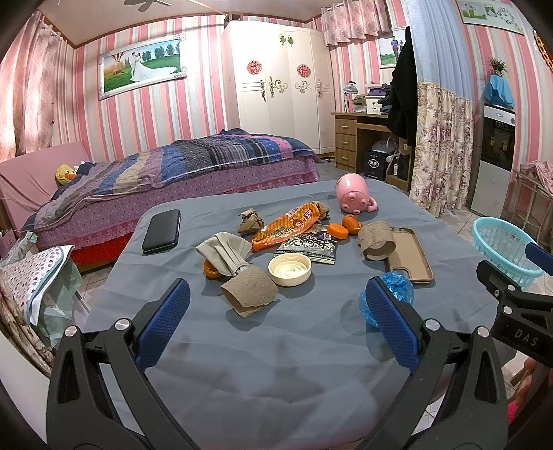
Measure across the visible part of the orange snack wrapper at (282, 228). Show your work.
True size ≈ 13.8 cm
Endpoints: (252, 243), (319, 210)
Apparent size = √((319 - 252)² + (243 - 210)²) = 75 px
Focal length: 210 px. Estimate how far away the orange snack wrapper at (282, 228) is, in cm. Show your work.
Depth = focal length × true size / apparent size = 210 × 13.8 / 75 = 38.6 cm
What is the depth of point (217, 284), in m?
0.298
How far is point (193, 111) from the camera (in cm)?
260.3
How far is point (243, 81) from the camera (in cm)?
222.8
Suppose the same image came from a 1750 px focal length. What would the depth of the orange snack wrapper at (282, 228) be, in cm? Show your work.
Depth = focal length × true size / apparent size = 1750 × 13.8 / 75 = 322.0 cm
